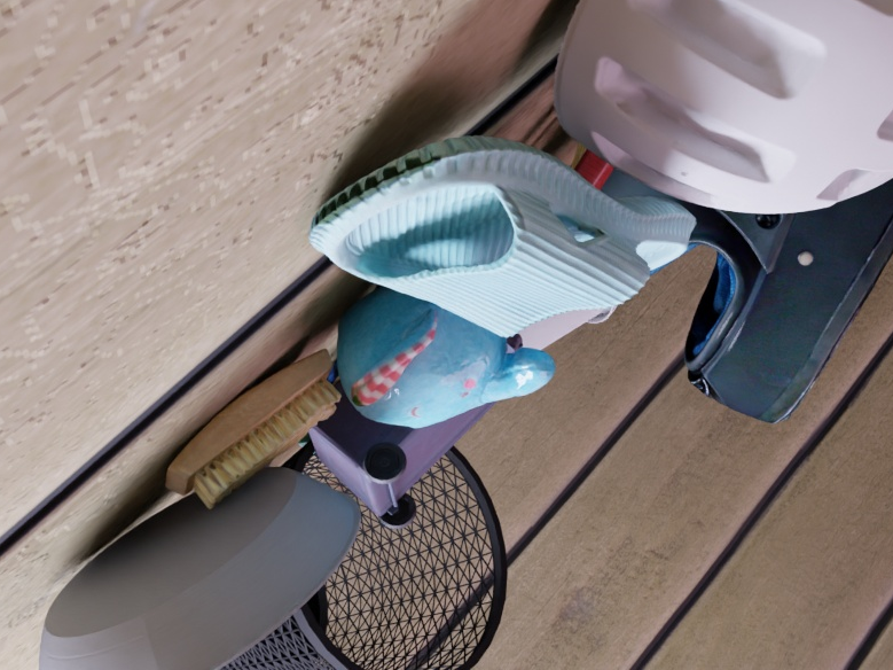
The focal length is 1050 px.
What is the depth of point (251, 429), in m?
0.610
